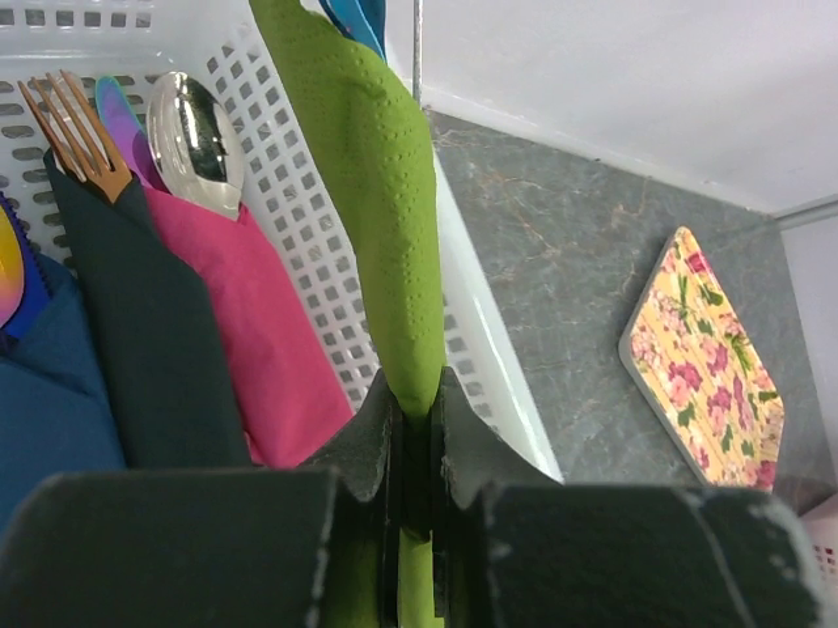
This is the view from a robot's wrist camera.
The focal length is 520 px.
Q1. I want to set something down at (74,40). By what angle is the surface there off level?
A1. About 58°

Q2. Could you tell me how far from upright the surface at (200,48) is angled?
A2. About 11°

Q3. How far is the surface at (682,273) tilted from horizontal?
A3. About 1°

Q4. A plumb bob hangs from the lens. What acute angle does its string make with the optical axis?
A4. About 39°

